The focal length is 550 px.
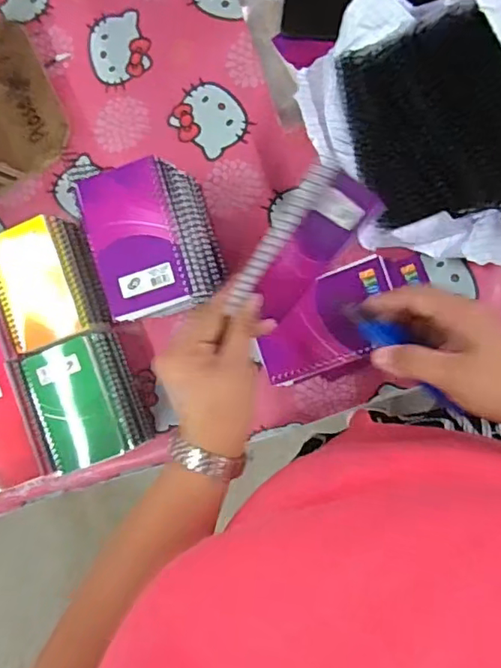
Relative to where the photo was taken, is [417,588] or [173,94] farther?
[173,94]

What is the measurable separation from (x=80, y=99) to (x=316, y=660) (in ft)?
2.045

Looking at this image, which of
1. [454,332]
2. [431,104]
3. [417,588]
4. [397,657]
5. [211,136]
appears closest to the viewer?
[397,657]

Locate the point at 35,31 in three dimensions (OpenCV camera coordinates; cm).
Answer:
(-25.2, -35.8, 64.3)

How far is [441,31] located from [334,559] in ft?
1.502

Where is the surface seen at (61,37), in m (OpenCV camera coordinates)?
(-0.220, -0.348, 0.639)

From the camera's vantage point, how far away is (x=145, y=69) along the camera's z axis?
0.622 meters

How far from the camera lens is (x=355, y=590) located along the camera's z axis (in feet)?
0.746

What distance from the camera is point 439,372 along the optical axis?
1.181 feet

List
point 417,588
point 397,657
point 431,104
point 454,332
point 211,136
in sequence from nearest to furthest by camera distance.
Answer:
point 397,657
point 417,588
point 454,332
point 431,104
point 211,136

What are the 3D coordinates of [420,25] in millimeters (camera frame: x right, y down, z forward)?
(156, -282, 484)

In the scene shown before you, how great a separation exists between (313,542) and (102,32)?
61.2cm

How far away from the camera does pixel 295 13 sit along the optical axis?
616mm

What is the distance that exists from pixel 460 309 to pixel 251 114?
35.2 cm

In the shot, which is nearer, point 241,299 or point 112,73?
point 241,299

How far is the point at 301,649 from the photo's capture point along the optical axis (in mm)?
211

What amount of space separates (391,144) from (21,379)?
459 mm

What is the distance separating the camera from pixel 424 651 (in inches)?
7.87

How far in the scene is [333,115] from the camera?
0.499 m

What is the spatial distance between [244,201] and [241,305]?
0.246 metres

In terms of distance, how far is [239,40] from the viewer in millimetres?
588

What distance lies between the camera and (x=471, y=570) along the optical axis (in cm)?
22.1

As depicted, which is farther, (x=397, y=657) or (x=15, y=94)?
(x=15, y=94)
